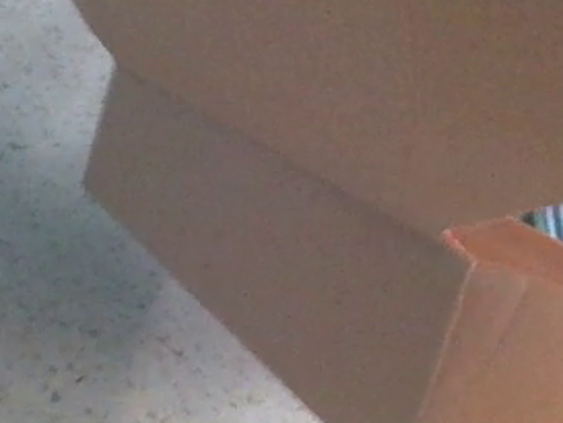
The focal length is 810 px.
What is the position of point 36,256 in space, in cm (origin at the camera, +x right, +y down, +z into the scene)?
(-9.1, 1.7, 29.7)

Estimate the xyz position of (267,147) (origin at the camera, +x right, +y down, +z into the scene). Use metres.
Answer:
(-0.003, -0.012, 0.156)

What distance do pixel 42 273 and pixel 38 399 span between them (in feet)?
0.169

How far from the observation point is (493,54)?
0.096 metres

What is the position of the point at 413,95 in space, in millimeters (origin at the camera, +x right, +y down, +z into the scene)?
(18, -16, 111)

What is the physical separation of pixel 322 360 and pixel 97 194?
0.369ft

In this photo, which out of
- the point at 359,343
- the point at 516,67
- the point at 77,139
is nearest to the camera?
the point at 516,67

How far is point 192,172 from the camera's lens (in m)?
0.183

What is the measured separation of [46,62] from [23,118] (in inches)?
1.68

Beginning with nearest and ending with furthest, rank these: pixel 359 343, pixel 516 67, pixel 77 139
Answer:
pixel 516 67
pixel 359 343
pixel 77 139

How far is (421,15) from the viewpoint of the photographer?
0.334 feet

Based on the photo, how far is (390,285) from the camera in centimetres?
12.8

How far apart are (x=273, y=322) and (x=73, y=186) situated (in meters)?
0.199

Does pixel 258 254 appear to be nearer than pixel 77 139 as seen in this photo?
Yes

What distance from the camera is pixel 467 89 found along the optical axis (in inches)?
4.02

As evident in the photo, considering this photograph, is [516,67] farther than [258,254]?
No

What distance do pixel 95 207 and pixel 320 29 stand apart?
22.9cm

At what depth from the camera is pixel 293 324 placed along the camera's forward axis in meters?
0.149

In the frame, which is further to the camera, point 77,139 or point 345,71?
point 77,139

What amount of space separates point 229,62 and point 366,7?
0.047 meters

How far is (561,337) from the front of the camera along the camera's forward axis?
116mm

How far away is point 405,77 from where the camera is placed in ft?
0.361

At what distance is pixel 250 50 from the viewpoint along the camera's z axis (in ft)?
0.464
